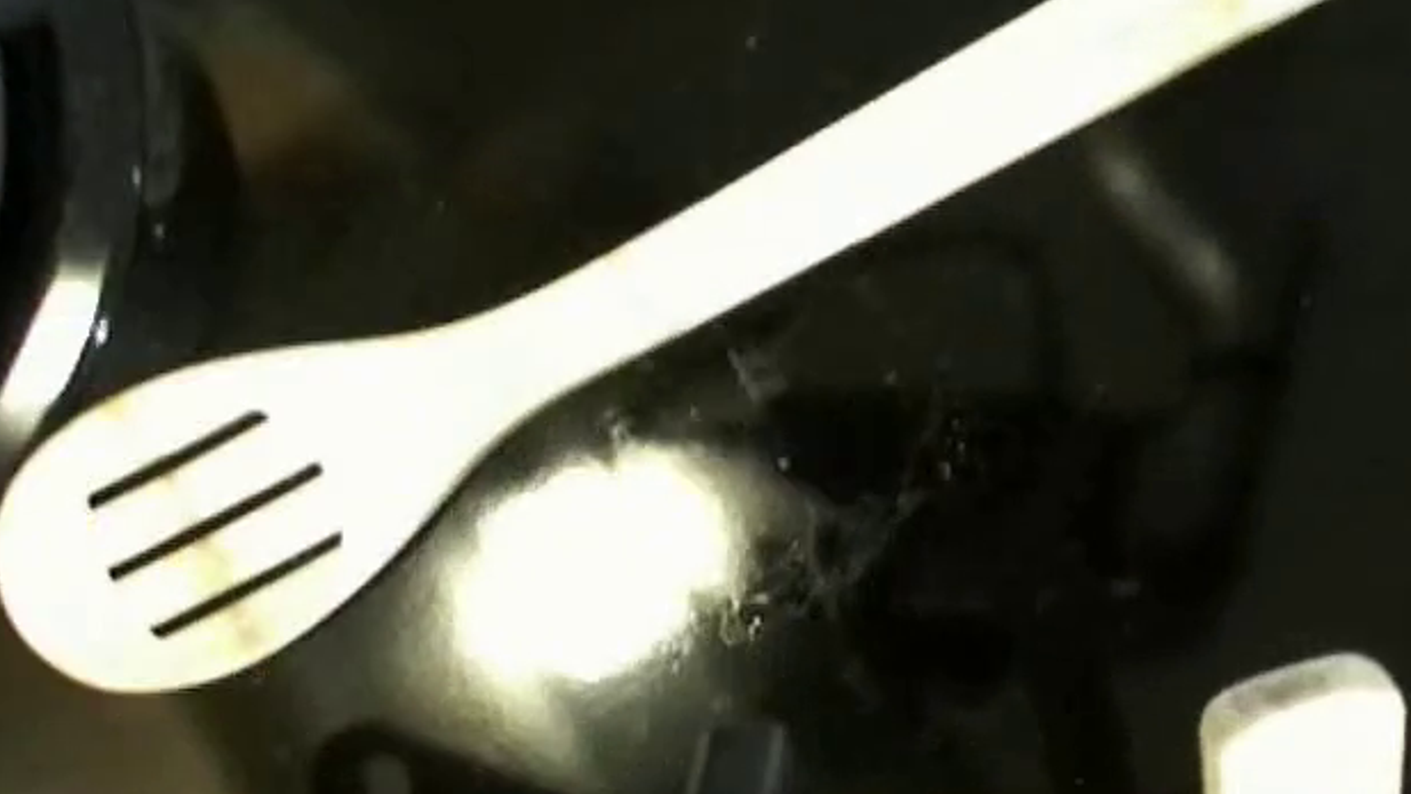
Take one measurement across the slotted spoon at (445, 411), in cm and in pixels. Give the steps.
Actual span ≈ 25.7 cm
Edge pixels: (8, 610), (1156, 90)
Span in the image = √((1156 - 8)² + (610 - 90)²) = 1260 px
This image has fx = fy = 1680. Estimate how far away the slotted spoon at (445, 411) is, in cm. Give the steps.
Distance from the camera = focal length × actual span / span in the image = 1680 × 25.7 / 1260 = 34.3 cm
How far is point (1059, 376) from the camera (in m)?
0.353
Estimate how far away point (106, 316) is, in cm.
34.1
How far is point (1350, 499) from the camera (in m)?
0.358
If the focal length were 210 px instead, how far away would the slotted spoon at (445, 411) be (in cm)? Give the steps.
Distance from the camera = focal length × actual span / span in the image = 210 × 25.7 / 1260 = 4.3 cm
